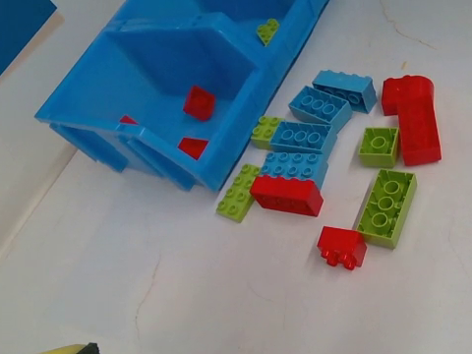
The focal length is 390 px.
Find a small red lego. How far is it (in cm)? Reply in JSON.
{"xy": [340, 245], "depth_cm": 30.9}
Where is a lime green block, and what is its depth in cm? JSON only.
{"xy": [384, 214], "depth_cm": 31.6}
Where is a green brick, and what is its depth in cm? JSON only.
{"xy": [380, 142], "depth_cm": 35.9}
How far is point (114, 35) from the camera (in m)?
0.485
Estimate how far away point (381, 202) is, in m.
0.325
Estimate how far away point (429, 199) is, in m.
0.332
